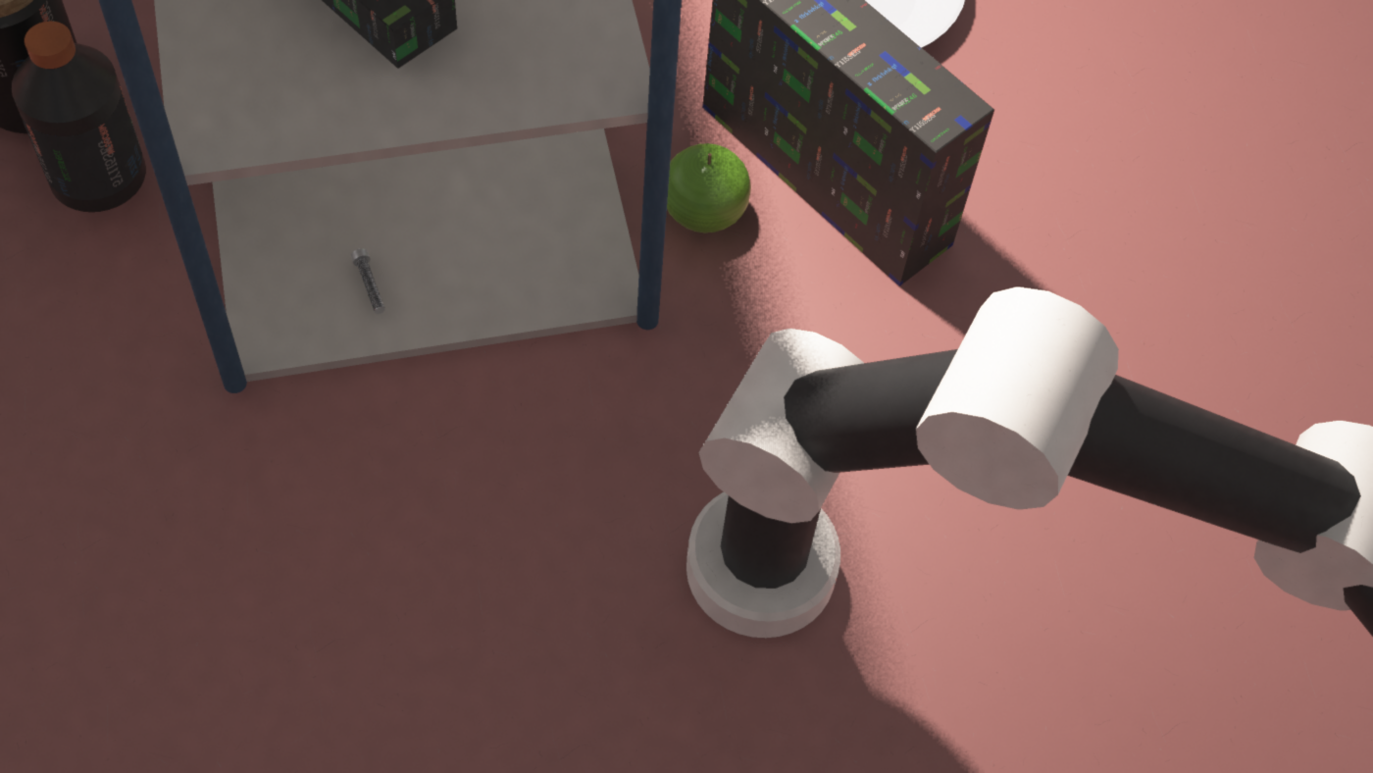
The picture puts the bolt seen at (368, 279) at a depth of 131 cm.
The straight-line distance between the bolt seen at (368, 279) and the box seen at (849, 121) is 35 cm.
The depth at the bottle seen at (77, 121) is 126 cm.
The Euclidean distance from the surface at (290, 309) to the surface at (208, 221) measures 11 cm.
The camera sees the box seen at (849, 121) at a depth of 127 cm.
